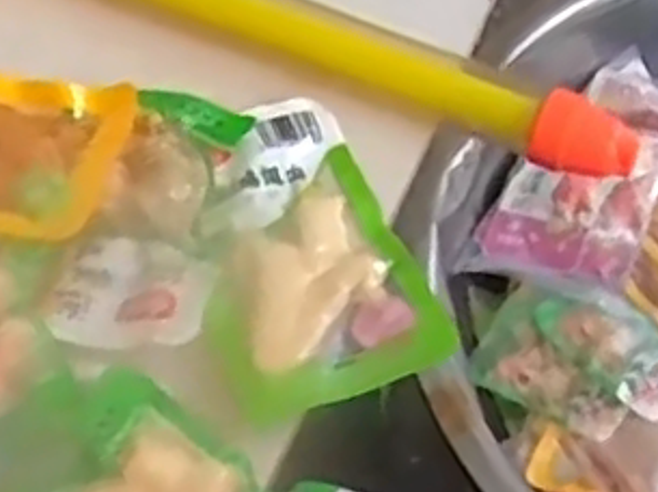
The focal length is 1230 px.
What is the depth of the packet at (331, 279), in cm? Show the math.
Endpoints: (254, 114), (412, 377)
Real size ≈ 11.6 cm
Size in pixels = sqrt((412 - 254)^2 + (377 - 114)^2) = 307 px
Distance = focal length * real size / size in pixels = 1230 * 11.6 / 307 = 46.5 cm
